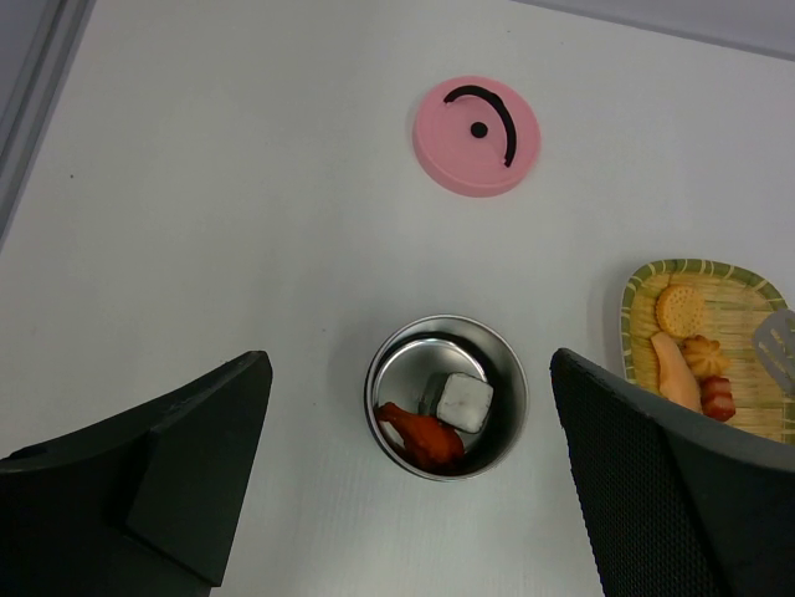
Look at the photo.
I need to move sideways to line up with the food at column 680, row 304, and the move is 24cm right.
To center on the pink lid, the arm must translate right.
Looking down the gripper's axis, the fingertips are behind the yellow woven tray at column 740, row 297 by 21cm.
Measured sideways from the fingers, the position of the yellow woven tray is 31cm right.
Looking down the gripper's axis, the fingertips are behind the food at column 680, row 304 by 20cm.
